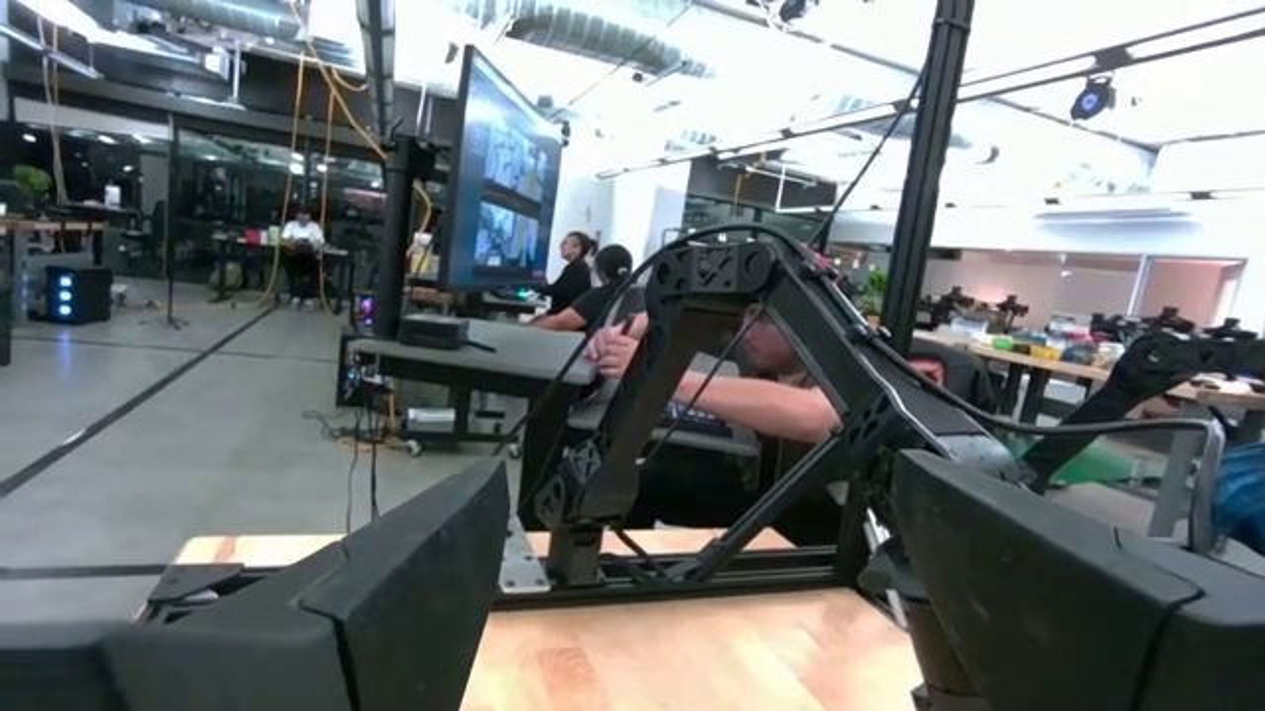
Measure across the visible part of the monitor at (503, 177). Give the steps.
Physical size ≈ 40.5 cm
Edges: (491, 288), (514, 90)
Apparent size = √((514 − 491)² + (288 − 90)²) = 199 px
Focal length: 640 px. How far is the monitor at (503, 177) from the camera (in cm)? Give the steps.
Depth = focal length × physical size ÷ apparent size = 640 × 40.5 ÷ 199 = 130.3 cm
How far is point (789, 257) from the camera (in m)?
0.469
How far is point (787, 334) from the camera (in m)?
0.437
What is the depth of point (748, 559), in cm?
82.5
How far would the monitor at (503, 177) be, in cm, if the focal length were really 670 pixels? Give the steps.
Depth = focal length × physical size ÷ apparent size = 670 × 40.5 ÷ 199 = 136.4 cm
